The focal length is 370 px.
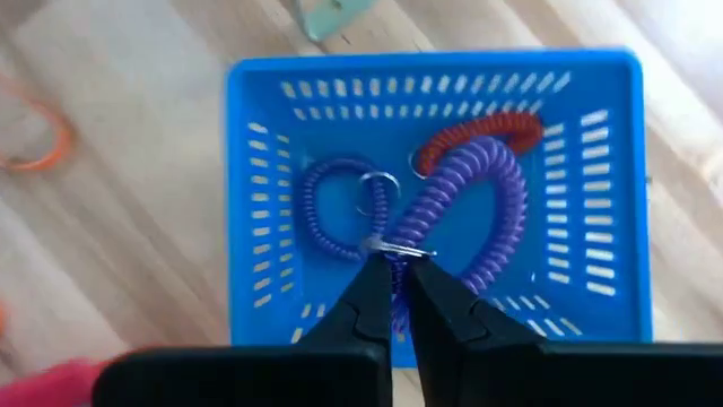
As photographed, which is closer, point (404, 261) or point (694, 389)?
point (694, 389)

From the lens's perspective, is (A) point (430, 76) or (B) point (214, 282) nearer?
(A) point (430, 76)

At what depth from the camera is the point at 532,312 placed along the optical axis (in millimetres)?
172

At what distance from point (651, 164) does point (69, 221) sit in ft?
1.00

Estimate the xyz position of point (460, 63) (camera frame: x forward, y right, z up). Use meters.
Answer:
(0.133, 0.033, 0.051)

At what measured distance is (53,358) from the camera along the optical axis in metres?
0.19

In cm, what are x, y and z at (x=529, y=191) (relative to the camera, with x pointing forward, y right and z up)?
(18.5, 8.1, 0.6)

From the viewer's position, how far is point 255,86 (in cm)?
13.9

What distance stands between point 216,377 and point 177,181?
17.8 cm

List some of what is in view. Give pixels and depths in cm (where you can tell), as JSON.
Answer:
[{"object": "blue coil", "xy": [329, 204], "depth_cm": 18.6}, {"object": "red coil", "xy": [480, 127], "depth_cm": 17.2}, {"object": "purple coil band", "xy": [475, 182]}]

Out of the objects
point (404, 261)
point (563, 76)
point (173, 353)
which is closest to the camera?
point (173, 353)

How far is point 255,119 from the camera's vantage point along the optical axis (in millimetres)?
147

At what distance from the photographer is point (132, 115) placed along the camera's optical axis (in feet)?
0.62

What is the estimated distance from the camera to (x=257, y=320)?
0.14 m

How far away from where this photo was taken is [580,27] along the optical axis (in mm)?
189

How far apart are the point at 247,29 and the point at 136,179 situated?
0.318 feet

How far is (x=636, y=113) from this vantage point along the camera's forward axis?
5.11 inches

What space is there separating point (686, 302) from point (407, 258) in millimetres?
182
